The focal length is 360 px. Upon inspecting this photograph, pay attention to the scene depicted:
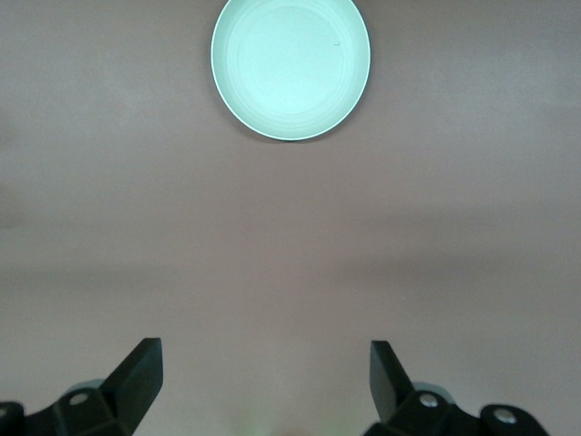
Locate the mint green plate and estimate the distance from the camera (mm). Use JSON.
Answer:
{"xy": [291, 67], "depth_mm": 522}

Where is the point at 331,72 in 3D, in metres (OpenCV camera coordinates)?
(0.061, -0.215, 0.524)

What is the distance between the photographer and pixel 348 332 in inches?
24.47

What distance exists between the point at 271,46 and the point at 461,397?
27.46 inches

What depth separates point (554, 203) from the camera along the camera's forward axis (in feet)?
1.892

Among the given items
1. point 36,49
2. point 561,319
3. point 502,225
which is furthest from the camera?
point 561,319

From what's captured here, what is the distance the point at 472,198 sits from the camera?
573mm

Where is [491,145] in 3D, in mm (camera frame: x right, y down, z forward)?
(319, -115, 554)

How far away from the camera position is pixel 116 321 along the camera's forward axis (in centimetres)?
61.1

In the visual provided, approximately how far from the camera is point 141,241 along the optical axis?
0.580 meters

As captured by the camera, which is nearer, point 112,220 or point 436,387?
point 112,220

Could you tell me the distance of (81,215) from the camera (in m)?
0.569

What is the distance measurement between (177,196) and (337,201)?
254 millimetres

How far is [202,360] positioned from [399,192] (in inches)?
17.65

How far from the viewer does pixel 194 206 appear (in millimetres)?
569

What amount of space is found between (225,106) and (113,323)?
41.5cm

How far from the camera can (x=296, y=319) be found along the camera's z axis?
0.615 metres

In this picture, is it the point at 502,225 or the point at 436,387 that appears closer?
the point at 502,225
